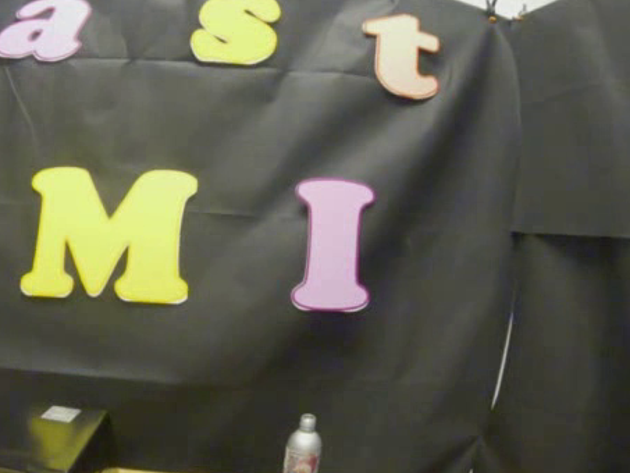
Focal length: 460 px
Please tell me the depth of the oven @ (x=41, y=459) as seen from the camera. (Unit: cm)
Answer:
From where the picture was taken, the oven @ (x=41, y=459) is about 40.5 cm away.
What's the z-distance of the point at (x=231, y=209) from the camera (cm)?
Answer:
The estimated depth of the point at (x=231, y=209) from the camera is 87.7 cm.
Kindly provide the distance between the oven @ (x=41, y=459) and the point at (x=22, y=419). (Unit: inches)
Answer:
Measured point to point, the oven @ (x=41, y=459) and the point at (x=22, y=419) are 5.6 in apart.
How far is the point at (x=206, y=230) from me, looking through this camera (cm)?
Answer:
In camera coordinates, the point at (x=206, y=230) has a depth of 85.9 cm.
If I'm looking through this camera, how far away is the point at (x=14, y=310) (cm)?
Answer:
The camera sees the point at (x=14, y=310) at a depth of 74.5 cm.
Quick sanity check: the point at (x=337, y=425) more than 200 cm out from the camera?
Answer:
No
